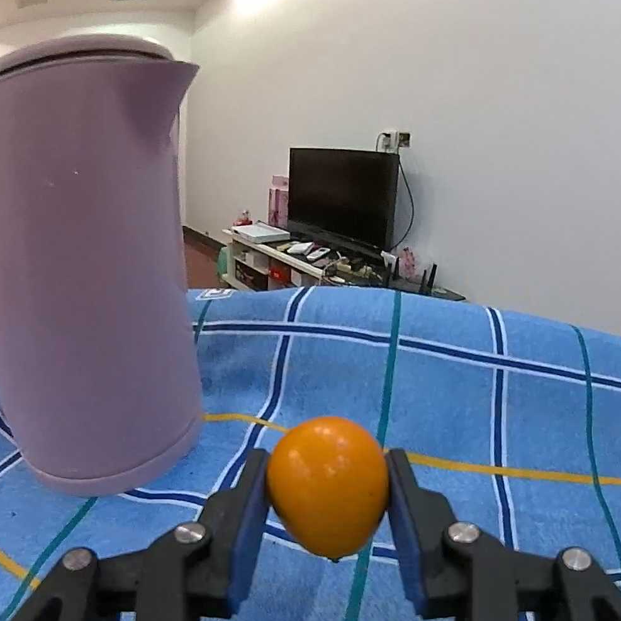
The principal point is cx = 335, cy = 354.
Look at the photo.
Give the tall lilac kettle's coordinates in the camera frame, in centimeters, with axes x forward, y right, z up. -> 12.9, -10.5, 4.9
